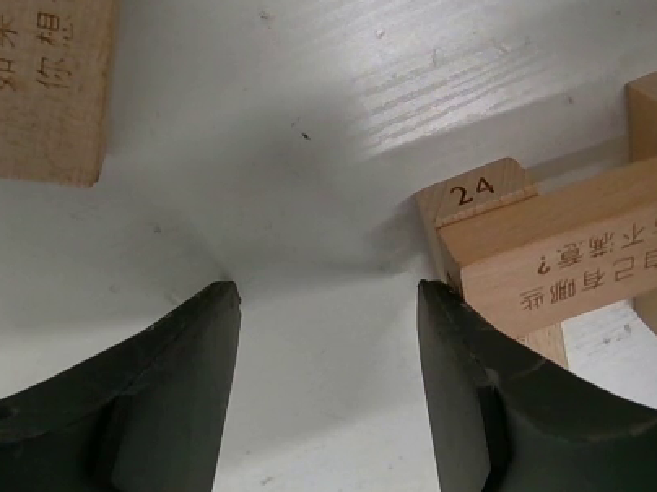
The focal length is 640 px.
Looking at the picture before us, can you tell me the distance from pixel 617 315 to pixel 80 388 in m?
0.151

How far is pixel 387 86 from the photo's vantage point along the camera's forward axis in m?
0.130

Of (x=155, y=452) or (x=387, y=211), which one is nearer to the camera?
(x=155, y=452)

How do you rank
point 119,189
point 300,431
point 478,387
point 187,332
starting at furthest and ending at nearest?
point 300,431
point 119,189
point 187,332
point 478,387

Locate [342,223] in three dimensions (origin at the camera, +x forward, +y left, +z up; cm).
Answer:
(14.6, -0.3, 0.5)

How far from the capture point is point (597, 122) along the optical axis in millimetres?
144

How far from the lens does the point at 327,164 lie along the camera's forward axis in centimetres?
13.7

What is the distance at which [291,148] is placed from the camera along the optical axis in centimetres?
13.4

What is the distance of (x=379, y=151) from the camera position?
0.452ft

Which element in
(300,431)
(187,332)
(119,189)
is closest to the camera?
(187,332)

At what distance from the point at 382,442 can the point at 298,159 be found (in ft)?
0.325

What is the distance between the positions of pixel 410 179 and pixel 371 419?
0.079 meters

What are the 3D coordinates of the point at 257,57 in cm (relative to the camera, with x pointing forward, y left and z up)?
(12.2, 1.4, 3.6)

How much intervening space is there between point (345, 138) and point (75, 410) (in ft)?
0.259

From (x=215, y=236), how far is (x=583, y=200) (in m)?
0.079

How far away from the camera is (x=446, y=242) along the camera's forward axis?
129 millimetres

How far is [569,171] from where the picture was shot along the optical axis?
0.150 m

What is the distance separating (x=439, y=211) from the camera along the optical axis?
0.451 ft

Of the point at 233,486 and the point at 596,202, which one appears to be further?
the point at 233,486

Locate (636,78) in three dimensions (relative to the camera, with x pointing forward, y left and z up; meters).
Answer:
(0.139, -0.069, 0.038)

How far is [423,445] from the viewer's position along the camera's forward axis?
0.648 ft

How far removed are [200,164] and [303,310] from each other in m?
0.047

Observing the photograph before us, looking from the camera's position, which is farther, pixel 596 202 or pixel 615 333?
pixel 615 333
